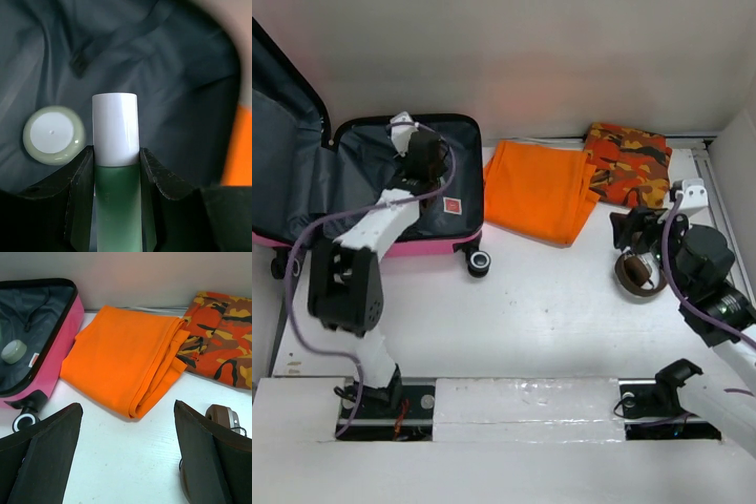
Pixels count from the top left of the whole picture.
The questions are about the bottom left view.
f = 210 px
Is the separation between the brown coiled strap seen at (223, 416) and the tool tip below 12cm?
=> No.
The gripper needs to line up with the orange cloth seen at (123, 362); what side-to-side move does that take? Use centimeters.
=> 2.3cm to the left.
